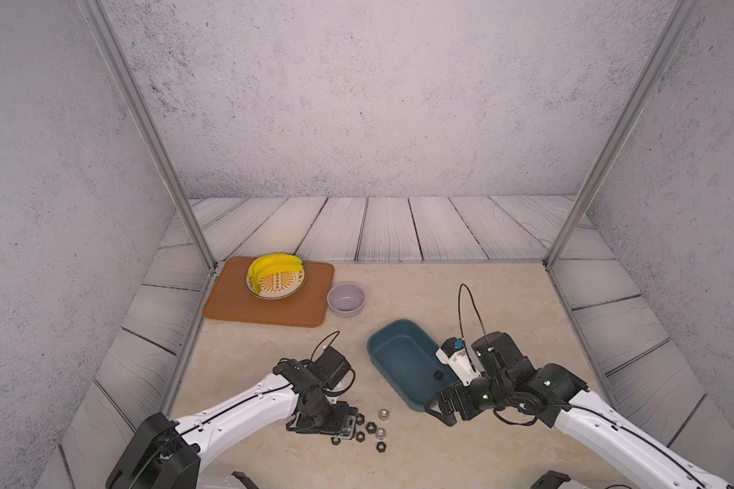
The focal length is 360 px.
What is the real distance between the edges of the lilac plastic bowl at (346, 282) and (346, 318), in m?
0.112
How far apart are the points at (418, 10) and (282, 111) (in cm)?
37.5
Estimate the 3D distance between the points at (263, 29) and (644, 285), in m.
1.051
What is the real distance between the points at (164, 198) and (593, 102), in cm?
114.4
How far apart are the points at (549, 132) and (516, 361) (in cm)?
66.5
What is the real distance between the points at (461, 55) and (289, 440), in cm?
96.9
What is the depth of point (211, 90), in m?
0.852
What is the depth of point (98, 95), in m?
0.750
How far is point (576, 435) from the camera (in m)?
0.503
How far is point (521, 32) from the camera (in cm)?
76.8
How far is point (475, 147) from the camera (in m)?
0.961
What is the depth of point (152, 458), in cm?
47.2
